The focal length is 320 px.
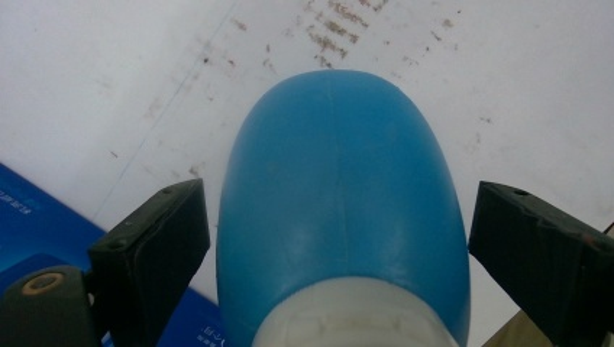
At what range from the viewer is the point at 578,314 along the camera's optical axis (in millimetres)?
64

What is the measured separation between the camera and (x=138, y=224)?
7.1 cm

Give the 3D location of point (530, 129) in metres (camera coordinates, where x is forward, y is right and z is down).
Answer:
(0.212, 0.152, -0.030)

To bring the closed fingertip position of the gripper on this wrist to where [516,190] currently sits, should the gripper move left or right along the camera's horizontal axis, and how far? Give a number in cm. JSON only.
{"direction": "right", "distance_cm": 4.9}

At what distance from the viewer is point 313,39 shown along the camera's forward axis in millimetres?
204

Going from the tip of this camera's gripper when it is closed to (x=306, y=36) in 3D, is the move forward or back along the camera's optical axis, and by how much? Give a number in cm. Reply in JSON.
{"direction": "forward", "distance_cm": 9.0}

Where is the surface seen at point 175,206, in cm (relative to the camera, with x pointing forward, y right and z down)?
(8.1, -3.4, 0.8)

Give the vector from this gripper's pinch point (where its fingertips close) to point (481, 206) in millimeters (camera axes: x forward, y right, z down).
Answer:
(-21, 42, 2)

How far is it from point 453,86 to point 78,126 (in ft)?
0.85

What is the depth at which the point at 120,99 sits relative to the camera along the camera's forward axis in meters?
0.21

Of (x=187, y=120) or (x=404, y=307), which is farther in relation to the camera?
(x=187, y=120)

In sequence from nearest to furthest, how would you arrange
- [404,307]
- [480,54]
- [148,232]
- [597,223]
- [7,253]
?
[404,307] < [148,232] < [7,253] < [480,54] < [597,223]

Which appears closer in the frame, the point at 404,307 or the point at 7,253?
the point at 404,307

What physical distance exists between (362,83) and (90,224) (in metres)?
0.24

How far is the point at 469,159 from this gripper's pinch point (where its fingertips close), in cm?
14.7

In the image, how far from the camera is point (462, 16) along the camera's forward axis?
0.653 feet

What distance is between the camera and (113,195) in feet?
0.75

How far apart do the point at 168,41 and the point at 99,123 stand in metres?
0.08

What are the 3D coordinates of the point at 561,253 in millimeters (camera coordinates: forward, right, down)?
(67, 54, 17)

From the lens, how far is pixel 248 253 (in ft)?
0.17

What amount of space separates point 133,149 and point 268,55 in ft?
0.38

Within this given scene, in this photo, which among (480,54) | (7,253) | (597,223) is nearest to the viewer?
(7,253)

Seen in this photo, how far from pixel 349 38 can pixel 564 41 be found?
13.8cm

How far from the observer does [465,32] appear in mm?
201

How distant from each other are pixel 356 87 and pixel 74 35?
231 millimetres

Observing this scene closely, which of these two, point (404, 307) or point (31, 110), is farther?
point (31, 110)

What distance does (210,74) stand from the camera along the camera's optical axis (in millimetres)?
210
